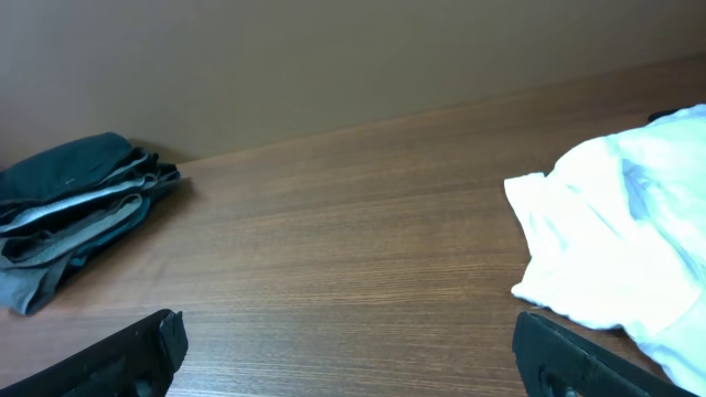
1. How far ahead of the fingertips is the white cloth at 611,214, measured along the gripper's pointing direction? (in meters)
about 0.177 metres
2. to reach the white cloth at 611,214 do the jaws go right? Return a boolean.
true
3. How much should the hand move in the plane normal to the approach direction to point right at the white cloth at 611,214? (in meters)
right by 0.204 metres, down by 0.056 metres
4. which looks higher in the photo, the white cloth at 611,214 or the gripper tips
the white cloth at 611,214
